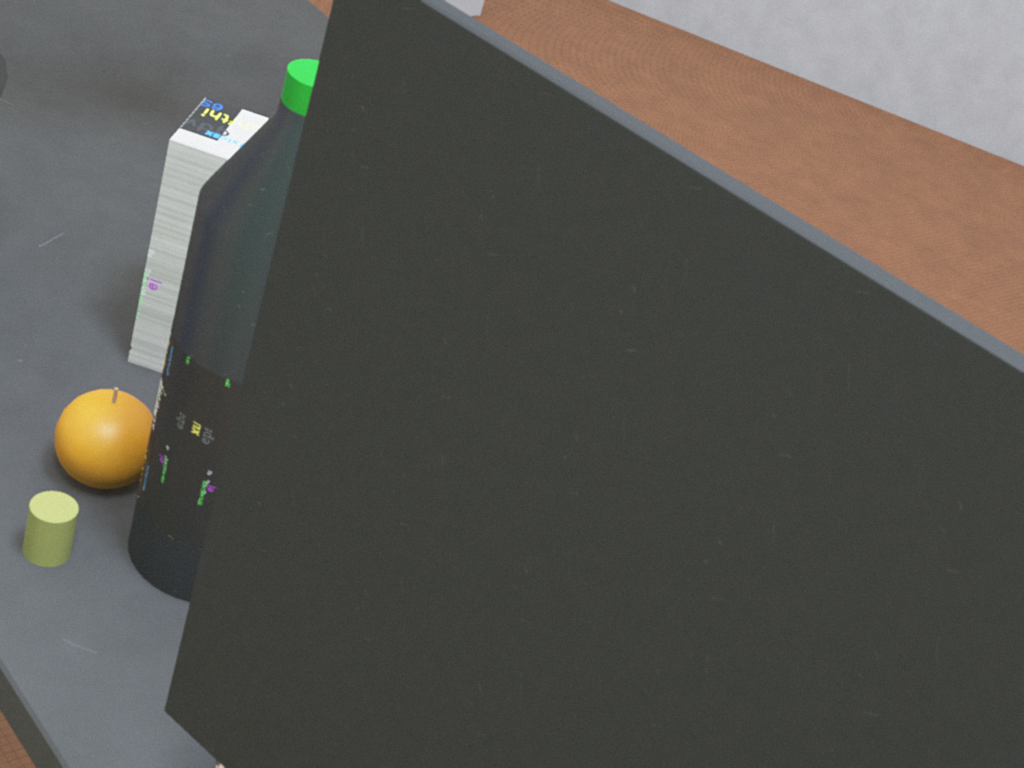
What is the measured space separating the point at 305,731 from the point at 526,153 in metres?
0.276

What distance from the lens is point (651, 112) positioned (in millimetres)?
3824

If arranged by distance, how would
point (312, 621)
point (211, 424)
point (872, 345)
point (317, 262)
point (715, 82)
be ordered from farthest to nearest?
1. point (715, 82)
2. point (211, 424)
3. point (312, 621)
4. point (317, 262)
5. point (872, 345)

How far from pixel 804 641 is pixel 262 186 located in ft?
1.327

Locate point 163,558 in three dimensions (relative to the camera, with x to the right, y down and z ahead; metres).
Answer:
(-0.193, 0.097, 0.916)

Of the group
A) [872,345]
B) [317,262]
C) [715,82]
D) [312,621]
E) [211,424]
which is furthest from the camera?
[715,82]

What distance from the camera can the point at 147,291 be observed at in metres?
1.059

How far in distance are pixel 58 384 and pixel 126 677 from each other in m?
0.252

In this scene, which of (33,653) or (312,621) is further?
(33,653)

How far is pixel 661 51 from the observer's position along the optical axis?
4151mm

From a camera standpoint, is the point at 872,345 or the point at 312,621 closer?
the point at 872,345

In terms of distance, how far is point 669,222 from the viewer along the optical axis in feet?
1.589

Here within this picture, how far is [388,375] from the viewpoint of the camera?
0.576 meters

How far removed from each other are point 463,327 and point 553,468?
5.5 cm

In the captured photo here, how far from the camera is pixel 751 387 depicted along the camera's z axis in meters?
0.483

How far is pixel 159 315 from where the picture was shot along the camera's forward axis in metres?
1.067

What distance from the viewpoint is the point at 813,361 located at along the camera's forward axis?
0.468 meters

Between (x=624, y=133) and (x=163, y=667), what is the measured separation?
508 mm

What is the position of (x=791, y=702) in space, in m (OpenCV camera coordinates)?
(0.086, 0.098, 0.509)

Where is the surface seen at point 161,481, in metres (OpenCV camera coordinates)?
(-0.189, 0.053, 0.895)

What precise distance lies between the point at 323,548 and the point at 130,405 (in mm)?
378

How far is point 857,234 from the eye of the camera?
3.604 m
